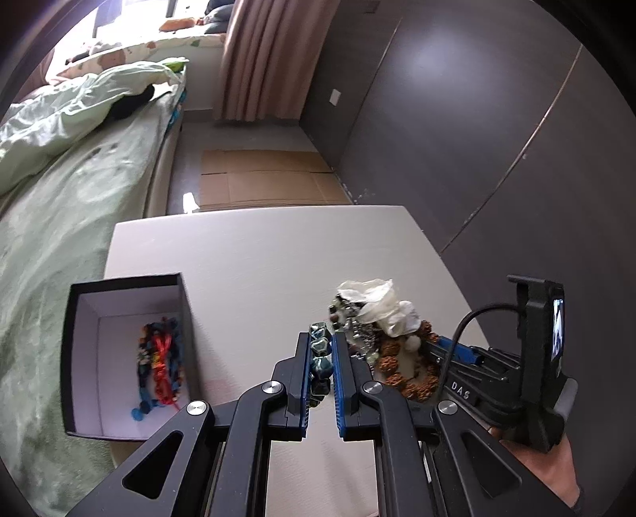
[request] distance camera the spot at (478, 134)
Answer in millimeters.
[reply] Approximately 496 millimeters
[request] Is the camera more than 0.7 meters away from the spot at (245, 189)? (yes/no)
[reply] Yes
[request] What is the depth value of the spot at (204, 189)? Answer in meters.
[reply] Approximately 0.917 meters
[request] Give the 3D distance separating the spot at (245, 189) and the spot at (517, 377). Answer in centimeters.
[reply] Approximately 107.5 centimeters
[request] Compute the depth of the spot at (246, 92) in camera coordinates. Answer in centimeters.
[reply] Approximately 112.0 centimeters
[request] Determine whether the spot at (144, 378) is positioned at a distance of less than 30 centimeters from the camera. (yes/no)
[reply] Yes
